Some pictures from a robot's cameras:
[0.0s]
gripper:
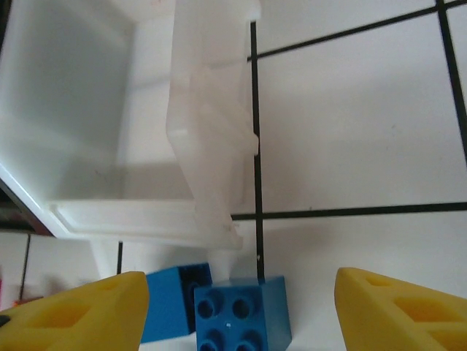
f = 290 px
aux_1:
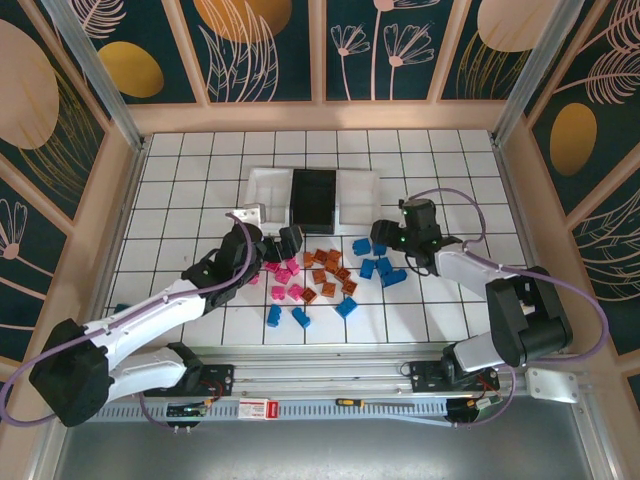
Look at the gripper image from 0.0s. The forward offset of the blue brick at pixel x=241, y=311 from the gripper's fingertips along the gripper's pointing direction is 1.4 centimeters.
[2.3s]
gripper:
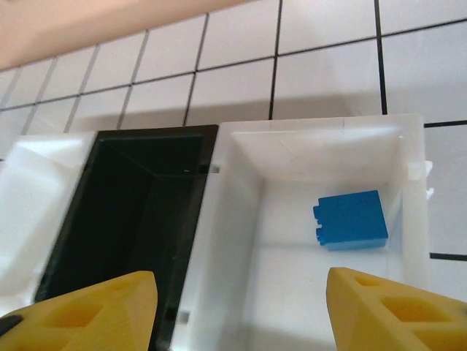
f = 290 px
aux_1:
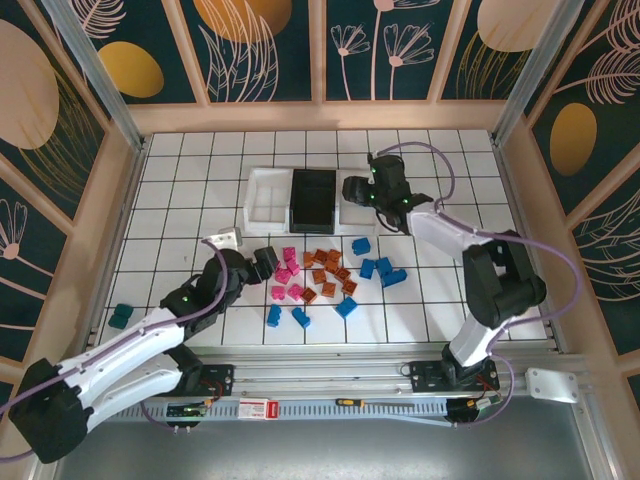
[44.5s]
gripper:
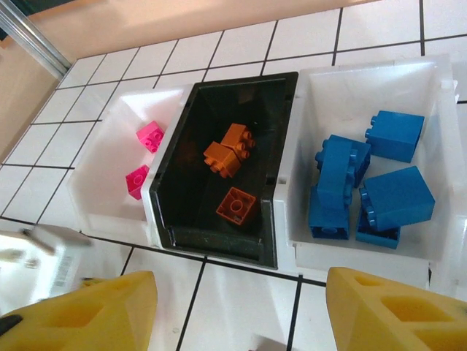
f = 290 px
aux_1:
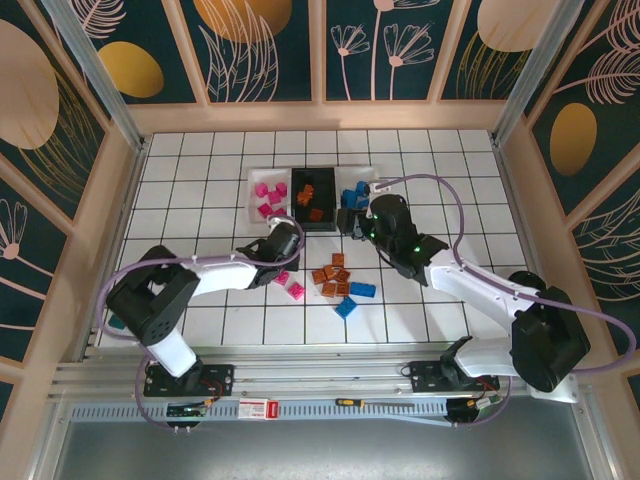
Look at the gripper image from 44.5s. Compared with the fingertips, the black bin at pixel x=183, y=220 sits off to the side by 5.5 centimeters to the left.
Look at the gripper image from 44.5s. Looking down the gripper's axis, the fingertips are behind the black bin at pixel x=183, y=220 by 18.5 centimeters.
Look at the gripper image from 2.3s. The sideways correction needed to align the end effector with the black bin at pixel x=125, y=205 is 10.4 centimeters to the left.
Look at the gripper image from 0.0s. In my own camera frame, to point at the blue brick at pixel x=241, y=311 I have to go down.
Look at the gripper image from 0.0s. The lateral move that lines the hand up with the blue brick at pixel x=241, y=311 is 0.1 centimeters to the right.
